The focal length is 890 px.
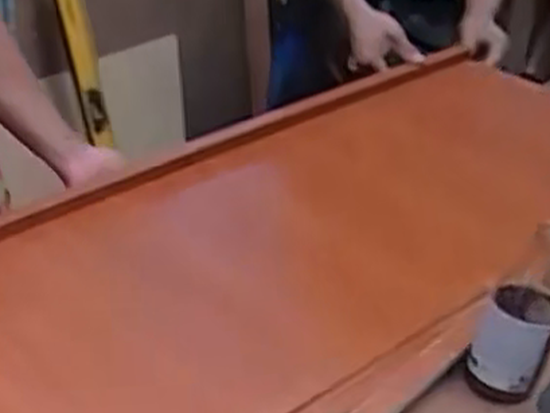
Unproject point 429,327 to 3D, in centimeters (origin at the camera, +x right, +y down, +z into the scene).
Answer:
(14.1, 11.3, 84.7)

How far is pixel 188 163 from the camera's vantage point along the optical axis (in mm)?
1086

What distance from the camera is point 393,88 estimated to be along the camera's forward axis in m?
1.31

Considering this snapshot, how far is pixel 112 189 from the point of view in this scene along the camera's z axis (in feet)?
3.31

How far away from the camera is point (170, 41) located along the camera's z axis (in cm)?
197.5

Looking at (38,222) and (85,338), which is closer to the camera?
(85,338)

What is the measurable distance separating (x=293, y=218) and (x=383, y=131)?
326mm

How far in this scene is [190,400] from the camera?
73.0 centimetres

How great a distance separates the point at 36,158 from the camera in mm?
1100

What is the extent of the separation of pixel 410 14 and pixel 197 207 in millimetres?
733

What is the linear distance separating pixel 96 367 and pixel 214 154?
0.39 meters

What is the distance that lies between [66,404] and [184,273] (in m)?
0.19

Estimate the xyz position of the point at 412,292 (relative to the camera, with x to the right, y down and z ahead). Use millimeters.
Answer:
(129, 83, 876)

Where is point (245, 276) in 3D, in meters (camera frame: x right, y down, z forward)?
(-0.028, 0.067, 0.854)

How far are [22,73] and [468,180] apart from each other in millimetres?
547

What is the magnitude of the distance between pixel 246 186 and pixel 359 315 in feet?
0.75

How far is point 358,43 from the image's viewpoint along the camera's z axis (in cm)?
134.7

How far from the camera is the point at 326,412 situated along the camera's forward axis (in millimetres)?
748

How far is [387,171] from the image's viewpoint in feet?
3.59
